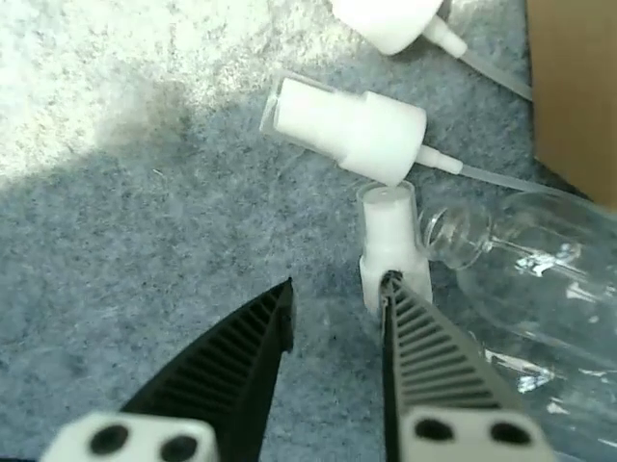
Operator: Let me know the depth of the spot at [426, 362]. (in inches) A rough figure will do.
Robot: About 4 inches.
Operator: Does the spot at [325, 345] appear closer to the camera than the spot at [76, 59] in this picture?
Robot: No.
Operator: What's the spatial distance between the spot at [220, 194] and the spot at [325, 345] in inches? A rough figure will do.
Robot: About 3 inches.
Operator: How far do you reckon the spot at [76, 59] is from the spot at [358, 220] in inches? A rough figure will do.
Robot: About 4 inches.
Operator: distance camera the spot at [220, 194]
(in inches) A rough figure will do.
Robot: About 6 inches.
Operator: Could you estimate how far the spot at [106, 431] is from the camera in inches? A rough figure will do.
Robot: About 3 inches.
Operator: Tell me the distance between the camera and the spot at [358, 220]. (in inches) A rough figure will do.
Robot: About 6 inches.
